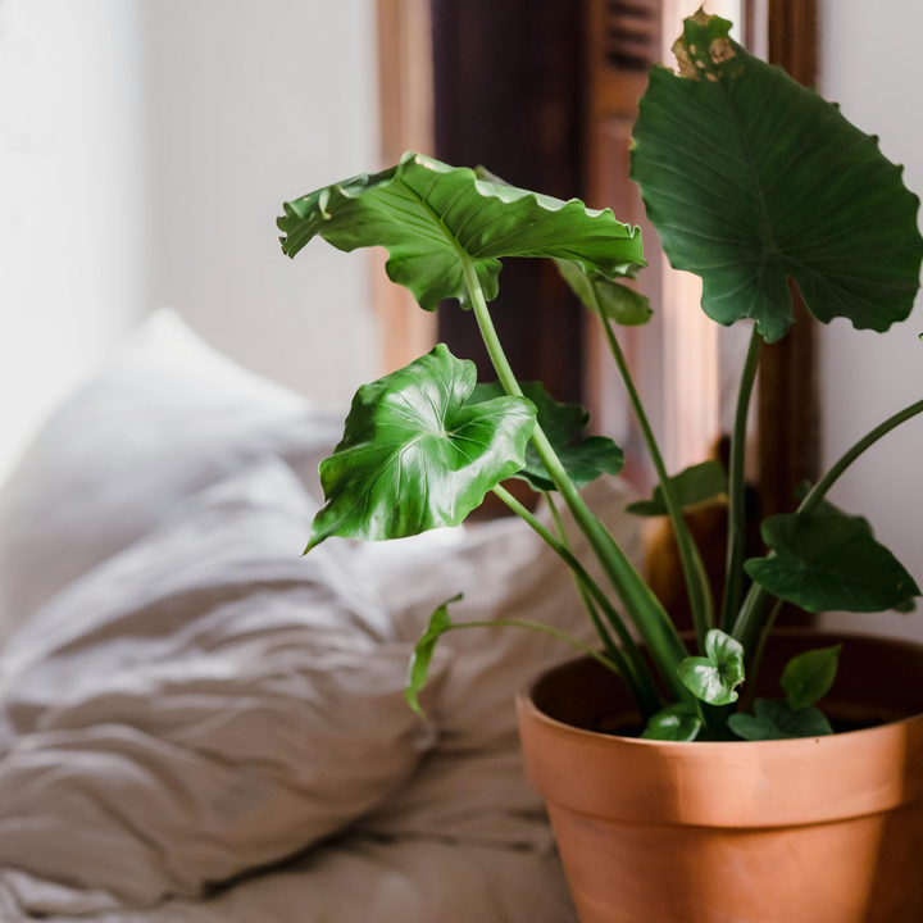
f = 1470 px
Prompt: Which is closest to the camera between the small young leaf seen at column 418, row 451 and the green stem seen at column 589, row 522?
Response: Between the small young leaf seen at column 418, row 451 and the green stem seen at column 589, row 522, the one that comes first in depth is the small young leaf.

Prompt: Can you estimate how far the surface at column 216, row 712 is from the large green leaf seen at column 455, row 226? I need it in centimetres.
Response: The estimated distance from the surface at column 216, row 712 to the large green leaf seen at column 455, row 226 is 62.5 centimetres.

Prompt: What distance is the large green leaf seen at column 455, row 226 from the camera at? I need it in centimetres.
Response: Relative to the camera, the large green leaf seen at column 455, row 226 sits at a depth of 98.5 centimetres.

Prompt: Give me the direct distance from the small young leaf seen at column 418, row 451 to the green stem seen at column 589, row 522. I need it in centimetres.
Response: The estimated distance from the green stem seen at column 589, row 522 to the small young leaf seen at column 418, row 451 is 21.6 centimetres.

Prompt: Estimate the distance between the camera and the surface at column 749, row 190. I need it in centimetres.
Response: The distance from the camera to the surface at column 749, row 190 comes out to 105.1 centimetres.

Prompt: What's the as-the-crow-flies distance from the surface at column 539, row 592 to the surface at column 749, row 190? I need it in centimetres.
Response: Measured in 3D, the distance from the surface at column 539, row 592 to the surface at column 749, row 190 is 54.8 centimetres.

